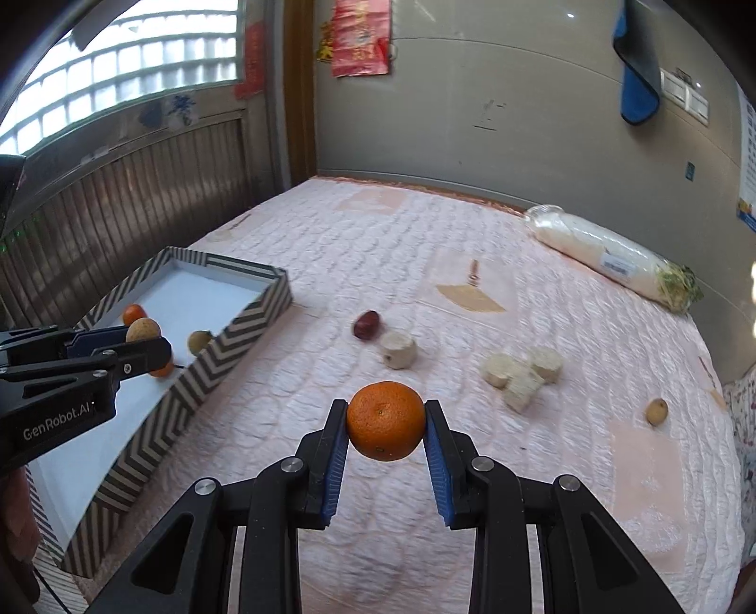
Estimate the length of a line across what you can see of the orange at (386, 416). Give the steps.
Actual size ≈ 3.2 cm
Opposite edges: (386, 380), (386, 461)
Apparent size = 461 - 380 = 81 px
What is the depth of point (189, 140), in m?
0.391
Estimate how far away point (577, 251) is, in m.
0.344
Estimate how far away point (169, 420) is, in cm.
15.5
